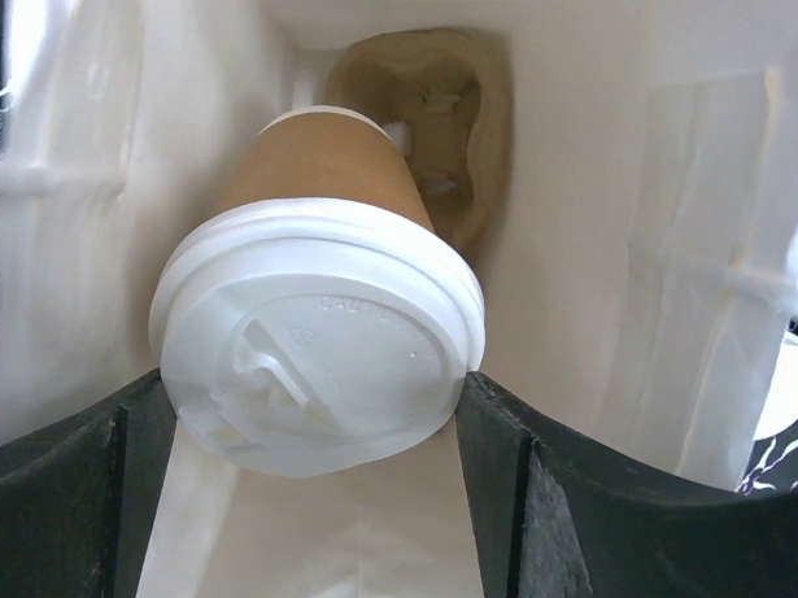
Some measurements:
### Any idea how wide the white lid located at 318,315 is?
8 centimetres

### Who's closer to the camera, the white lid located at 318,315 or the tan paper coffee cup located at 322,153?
The white lid

